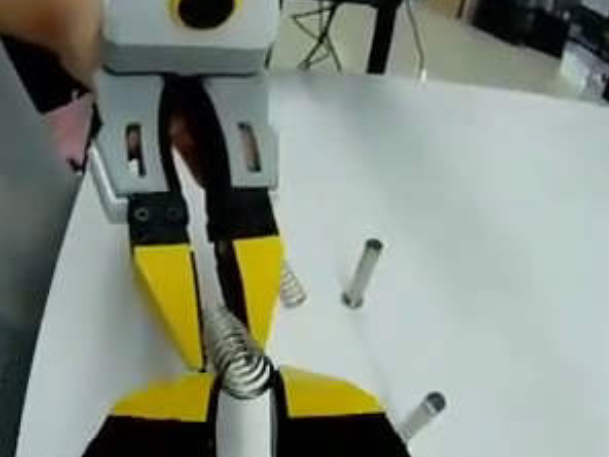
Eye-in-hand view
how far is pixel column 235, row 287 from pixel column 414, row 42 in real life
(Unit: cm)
389.0 cm
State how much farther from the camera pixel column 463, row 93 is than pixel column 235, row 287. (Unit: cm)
51.5 cm
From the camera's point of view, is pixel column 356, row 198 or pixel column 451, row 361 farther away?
Pixel column 356, row 198
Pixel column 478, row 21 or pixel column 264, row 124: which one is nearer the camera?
Pixel column 264, row 124
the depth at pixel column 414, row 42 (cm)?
354.3 cm
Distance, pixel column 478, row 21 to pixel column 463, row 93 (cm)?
477.7 cm
